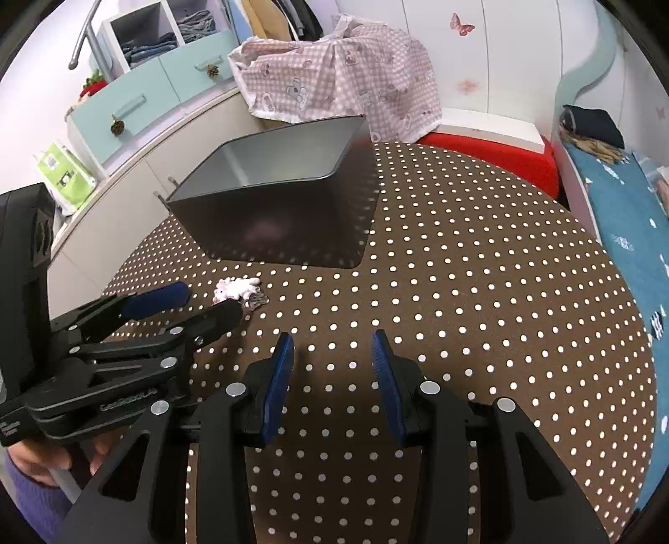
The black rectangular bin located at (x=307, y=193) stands 0.07m high.
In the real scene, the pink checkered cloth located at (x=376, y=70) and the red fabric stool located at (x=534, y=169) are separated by 0.78m, point to point.
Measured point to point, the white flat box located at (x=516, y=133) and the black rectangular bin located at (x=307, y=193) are 1.23m apart.
